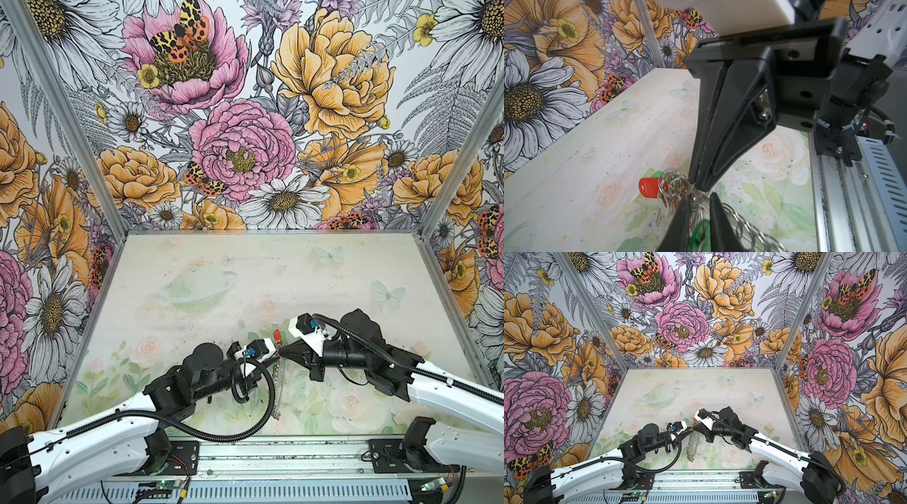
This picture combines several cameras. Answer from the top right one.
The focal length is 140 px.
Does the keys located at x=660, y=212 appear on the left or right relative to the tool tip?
left
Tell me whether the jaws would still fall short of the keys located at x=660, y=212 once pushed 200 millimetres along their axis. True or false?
false
